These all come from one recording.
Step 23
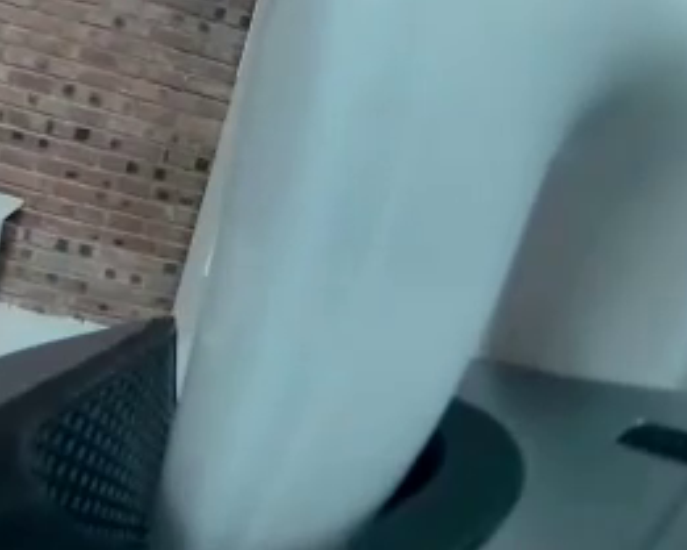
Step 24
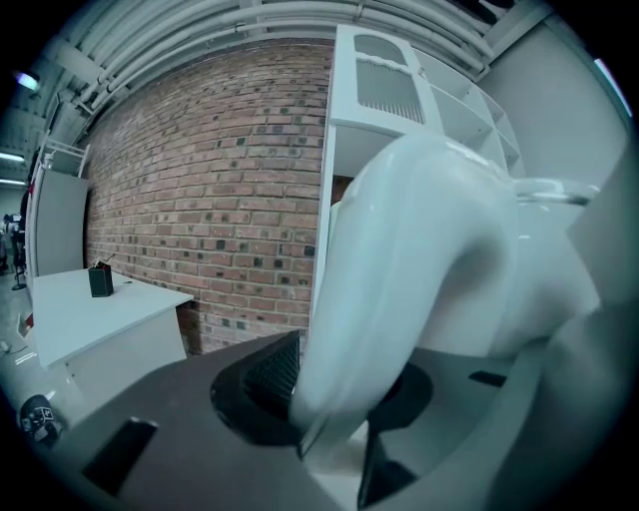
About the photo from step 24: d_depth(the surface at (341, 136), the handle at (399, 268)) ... 26.2 cm.
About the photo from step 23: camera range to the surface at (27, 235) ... 101.3 cm.
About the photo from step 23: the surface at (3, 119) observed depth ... 83.2 cm.
